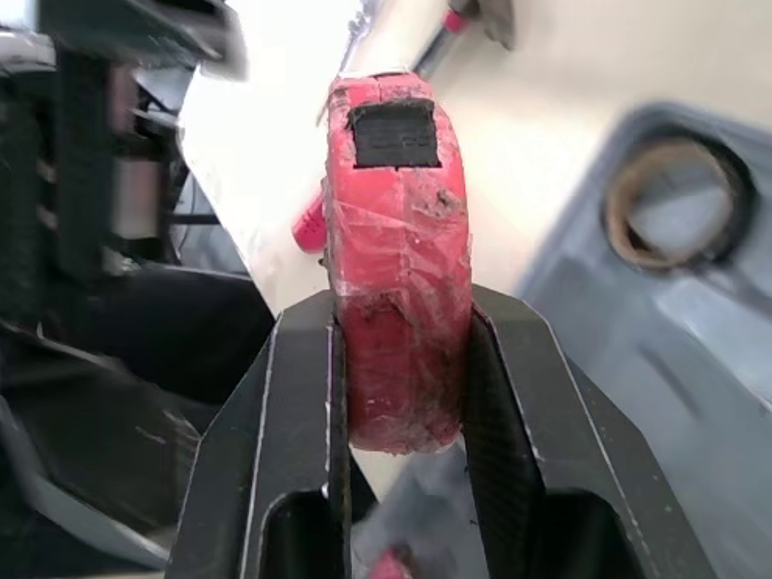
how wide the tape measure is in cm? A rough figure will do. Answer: Around 2 cm, I'd say.
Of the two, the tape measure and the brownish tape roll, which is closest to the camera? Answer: The tape measure is nearer the lens.
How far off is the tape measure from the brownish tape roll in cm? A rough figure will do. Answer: 14 cm or so.
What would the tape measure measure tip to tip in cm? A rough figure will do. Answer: Around 6 cm long.
